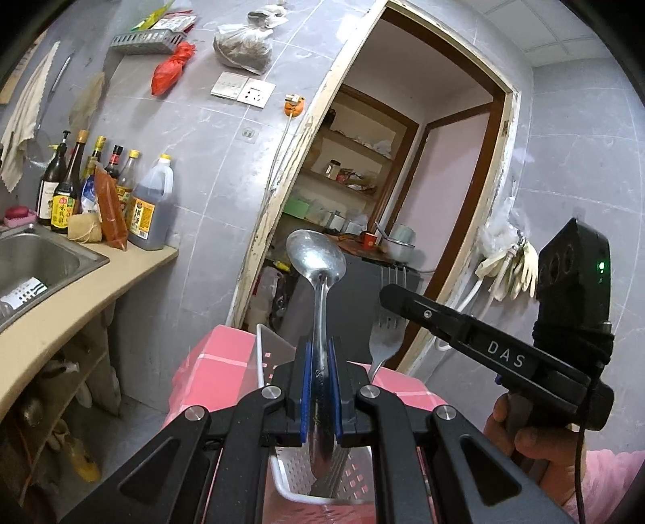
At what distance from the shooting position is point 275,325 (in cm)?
179.4

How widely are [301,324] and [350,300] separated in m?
0.321

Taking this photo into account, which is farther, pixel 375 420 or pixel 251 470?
pixel 375 420

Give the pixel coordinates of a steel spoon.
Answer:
(317, 258)

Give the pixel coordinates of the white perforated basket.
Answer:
(296,472)

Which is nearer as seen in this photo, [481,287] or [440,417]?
[440,417]

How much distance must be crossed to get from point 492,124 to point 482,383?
42.54 inches

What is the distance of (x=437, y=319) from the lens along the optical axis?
0.125 meters

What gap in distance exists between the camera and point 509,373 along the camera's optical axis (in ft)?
0.240

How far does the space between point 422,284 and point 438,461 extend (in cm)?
132.0

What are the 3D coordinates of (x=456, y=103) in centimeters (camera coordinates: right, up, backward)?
(101.2, 130.0, -125.7)

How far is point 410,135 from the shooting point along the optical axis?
173.6 centimetres

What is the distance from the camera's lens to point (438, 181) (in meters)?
1.367

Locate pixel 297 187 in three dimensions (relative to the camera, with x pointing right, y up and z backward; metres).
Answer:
(-0.174, 0.758, -1.912)

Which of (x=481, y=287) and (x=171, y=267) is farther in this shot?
(x=481, y=287)

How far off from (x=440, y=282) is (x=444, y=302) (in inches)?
3.50

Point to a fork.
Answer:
(386, 334)

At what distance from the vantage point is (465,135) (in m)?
1.156

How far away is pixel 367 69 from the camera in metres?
1.484

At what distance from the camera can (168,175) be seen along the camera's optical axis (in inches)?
20.01
